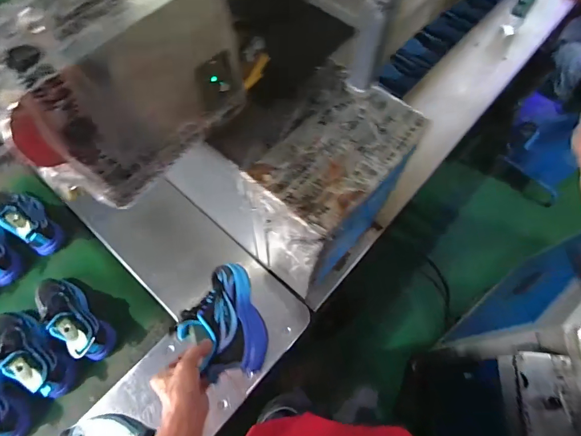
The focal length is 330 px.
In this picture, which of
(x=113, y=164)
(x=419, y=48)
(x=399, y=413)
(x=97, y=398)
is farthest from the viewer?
(x=399, y=413)

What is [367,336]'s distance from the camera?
5.057 ft

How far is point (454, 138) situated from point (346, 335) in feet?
3.175

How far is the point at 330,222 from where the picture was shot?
0.487 metres

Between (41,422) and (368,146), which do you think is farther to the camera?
(41,422)

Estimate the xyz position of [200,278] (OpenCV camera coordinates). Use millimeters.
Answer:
(-269, 182, 997)

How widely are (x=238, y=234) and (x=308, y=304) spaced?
254mm

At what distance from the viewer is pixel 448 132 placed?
1.308 metres

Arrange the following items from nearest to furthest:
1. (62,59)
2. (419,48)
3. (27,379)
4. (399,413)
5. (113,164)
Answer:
(62,59), (113,164), (27,379), (419,48), (399,413)

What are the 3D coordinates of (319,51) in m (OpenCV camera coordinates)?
(0.055, -0.311, 0.621)

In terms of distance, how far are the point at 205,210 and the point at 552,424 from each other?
87.8cm

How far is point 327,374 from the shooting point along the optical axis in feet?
4.974

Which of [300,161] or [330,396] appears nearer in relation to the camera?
[300,161]

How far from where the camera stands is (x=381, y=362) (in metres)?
1.512

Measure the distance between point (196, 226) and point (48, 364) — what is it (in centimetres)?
47.2

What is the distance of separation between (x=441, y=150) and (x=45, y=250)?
1.401 meters

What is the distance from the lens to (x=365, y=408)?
143.4 cm

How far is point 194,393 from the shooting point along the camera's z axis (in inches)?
18.16

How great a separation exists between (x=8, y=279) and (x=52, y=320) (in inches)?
9.92

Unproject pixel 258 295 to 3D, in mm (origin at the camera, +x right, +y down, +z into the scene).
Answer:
(-81, 198, 855)

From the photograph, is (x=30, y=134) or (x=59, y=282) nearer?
(x=30, y=134)

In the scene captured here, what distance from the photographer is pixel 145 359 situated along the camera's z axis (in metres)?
0.785

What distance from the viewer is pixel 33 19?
31.7 centimetres
